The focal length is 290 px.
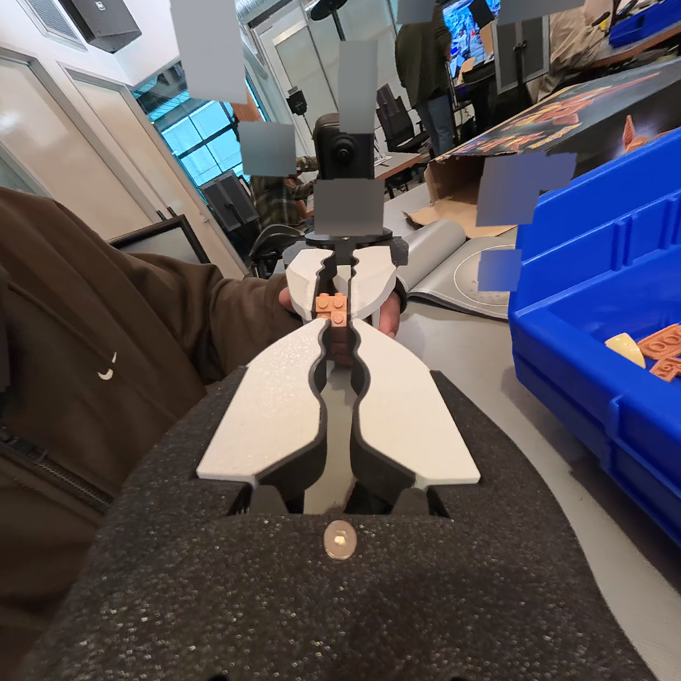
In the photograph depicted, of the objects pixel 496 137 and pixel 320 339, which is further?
pixel 496 137

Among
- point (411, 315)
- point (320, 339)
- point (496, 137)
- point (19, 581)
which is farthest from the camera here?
point (496, 137)

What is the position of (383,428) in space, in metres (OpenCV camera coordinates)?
(0.011, 0.023, 0.075)

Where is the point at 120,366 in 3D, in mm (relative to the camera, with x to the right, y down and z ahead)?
(-198, 23, 257)

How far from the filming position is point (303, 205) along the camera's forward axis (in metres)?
2.305

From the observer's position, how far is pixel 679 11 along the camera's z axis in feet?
4.675

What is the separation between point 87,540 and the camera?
0.196 meters

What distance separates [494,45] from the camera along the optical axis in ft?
4.778

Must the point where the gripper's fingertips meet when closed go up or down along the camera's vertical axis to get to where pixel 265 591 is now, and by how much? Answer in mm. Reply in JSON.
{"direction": "down", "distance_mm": 47}

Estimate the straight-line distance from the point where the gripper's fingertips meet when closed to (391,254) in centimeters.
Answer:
8.1

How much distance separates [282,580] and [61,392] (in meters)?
0.253

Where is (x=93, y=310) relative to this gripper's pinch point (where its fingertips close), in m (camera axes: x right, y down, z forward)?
(-0.218, -0.018, 0.109)

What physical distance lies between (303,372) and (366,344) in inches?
1.10

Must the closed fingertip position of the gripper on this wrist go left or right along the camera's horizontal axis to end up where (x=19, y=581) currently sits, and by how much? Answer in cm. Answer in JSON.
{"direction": "left", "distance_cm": 18.1}

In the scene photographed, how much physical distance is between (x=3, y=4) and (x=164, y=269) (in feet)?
12.159

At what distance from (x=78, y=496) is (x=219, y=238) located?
4415 millimetres

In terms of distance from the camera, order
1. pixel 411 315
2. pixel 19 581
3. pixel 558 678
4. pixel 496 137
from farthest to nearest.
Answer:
pixel 496 137 → pixel 411 315 → pixel 19 581 → pixel 558 678

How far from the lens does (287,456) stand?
6.7 centimetres

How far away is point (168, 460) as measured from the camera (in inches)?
2.59

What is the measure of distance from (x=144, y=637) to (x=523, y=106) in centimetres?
227.0

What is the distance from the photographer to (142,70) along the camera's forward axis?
10.655 feet

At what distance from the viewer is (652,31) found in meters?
1.487

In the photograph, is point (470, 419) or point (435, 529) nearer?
point (435, 529)

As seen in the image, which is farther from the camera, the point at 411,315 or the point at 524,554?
the point at 411,315

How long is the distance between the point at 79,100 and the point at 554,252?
3.805 m

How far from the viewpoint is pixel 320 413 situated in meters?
0.079

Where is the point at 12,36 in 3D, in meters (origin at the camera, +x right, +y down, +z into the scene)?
(-2.381, -2.211, 2.077)
